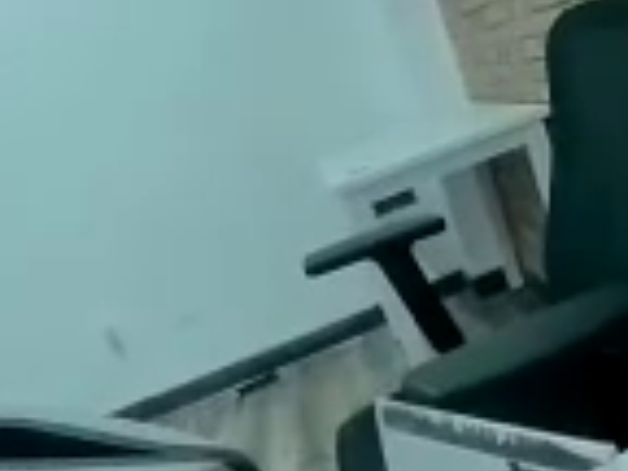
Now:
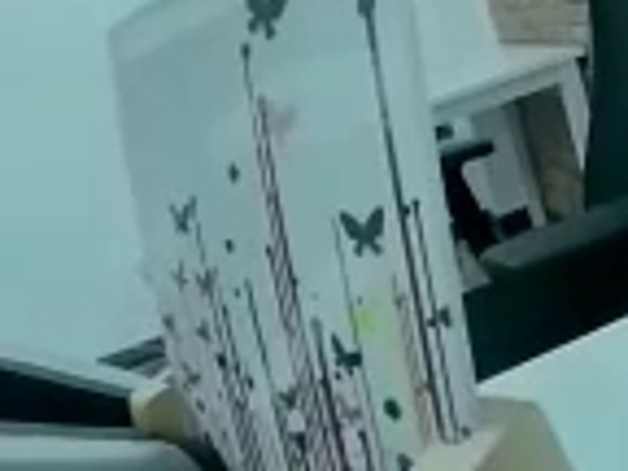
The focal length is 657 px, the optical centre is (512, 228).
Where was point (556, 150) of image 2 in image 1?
[528, 208]
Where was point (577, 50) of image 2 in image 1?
[543, 109]
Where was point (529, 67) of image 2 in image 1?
[496, 127]
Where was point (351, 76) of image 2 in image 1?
moved
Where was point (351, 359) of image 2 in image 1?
moved
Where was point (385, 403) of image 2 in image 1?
moved
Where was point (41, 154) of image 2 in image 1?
[2, 220]
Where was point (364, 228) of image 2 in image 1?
moved
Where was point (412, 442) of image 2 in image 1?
moved
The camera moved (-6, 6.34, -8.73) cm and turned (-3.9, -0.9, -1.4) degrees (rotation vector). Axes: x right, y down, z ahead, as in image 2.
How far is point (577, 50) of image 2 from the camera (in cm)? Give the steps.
Match in image 1: (543, 109)
Lens distortion: small
Without the rotation = (543, 109) rotated by (3.9, 0.9, 1.4) degrees = (557, 63)
Shift in x = 557 - 577 = -20 px
Pixels from centre = 557 - 512 = 45 px
Depth = (focal length * move right - pixels from centre * move ahead) / shift = (657 * (-6) - 45 * (-8.73)) / (-20) = (-3942 - (-392.85)) / (-20) = -3549.15 / (-20) = 177.5 cm
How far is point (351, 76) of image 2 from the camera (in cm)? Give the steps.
Match in image 1: it moved, so can't triangulate
Depth by eye ~ 9.8 cm
